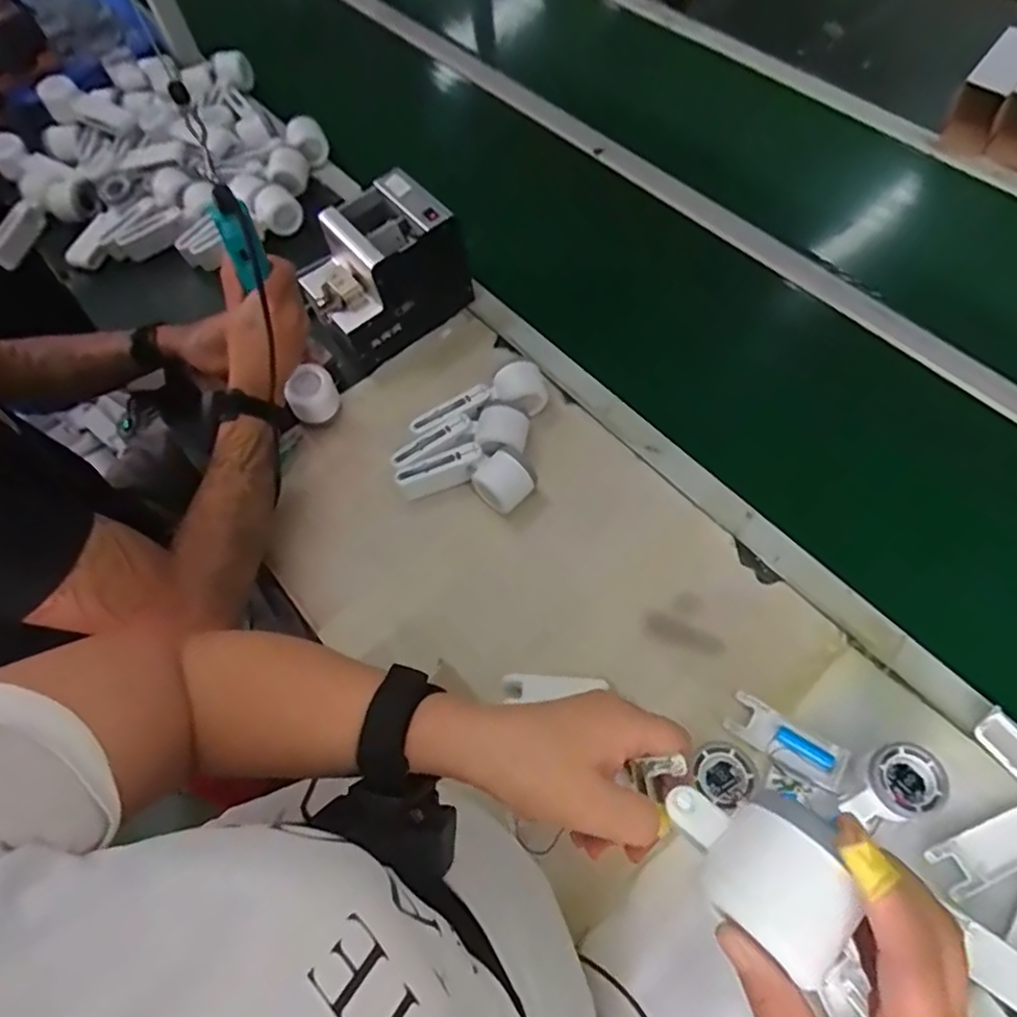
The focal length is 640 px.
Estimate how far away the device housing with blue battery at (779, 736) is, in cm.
60.0
